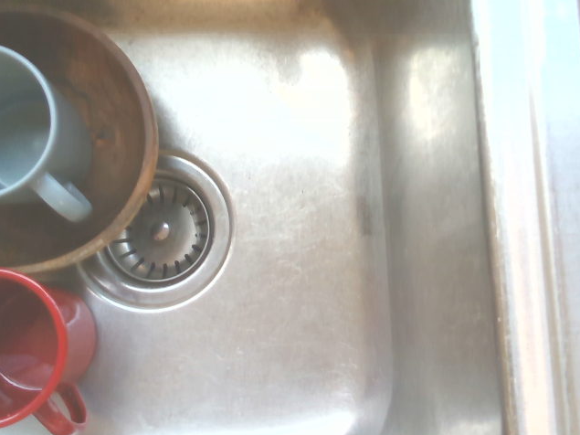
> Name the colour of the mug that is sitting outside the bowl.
Red
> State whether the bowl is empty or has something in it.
Has a mug in it
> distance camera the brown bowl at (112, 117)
About 393 millimetres from the camera.
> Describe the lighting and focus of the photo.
The photo is brightly lit and somewhat washed out, with strong glare on the metal and a slightly soft focus.
